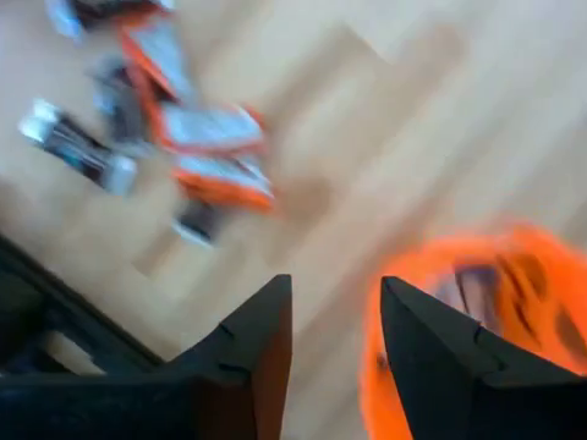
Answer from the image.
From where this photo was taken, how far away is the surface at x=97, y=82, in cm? 28.2 cm.
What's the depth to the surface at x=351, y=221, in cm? 29.6 cm.
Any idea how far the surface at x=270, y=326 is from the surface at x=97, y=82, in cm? 27.5 cm.
